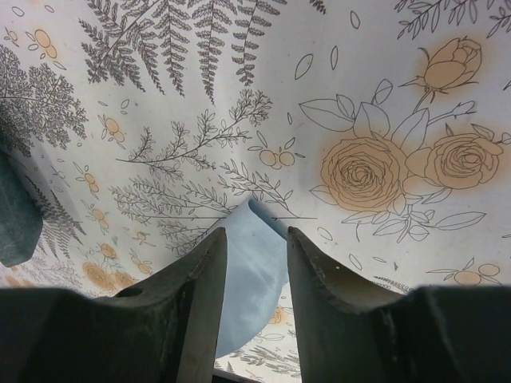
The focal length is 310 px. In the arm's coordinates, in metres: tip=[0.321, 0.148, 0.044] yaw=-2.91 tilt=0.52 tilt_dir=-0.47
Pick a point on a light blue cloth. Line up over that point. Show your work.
Light blue cloth: at (256, 277)
Going straight down, the gripper lands at: (280, 199)
Offset right in the image ≈ -0.010 m
Offset up in the image ≈ -0.053 m
Image right, in the arm's axes = (cos(yaw), sin(yaw)) = (cos(-2.91), sin(-2.91)) = (-0.973, -0.230)
Image up, in the arm's axes = (-sin(yaw), cos(yaw)) = (0.230, -0.973)
Move = offset right * image right + offset up * image up = -0.010 * (-0.973, -0.230) + (-0.053) * (0.230, -0.973) = (-0.002, 0.054) m
Goal = tip + move = (0.321, 0.148) + (-0.002, 0.054) = (0.319, 0.202) m
Distance to move = sqrt((-0.002)^2 + 0.054^2) = 0.054 m
Lined up to begin with (within 0.02 m)? 0.054 >= 0.02, so no
